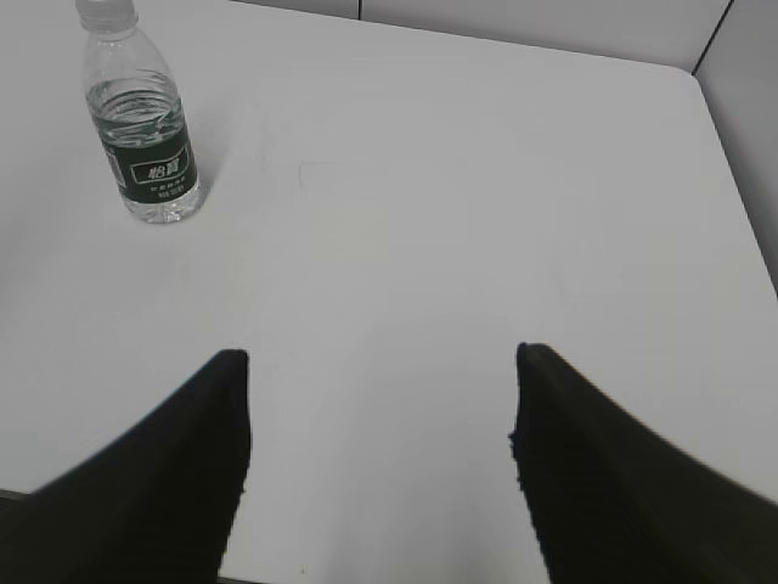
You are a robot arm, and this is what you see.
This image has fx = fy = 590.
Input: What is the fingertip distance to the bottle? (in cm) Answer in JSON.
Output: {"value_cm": 33.4}
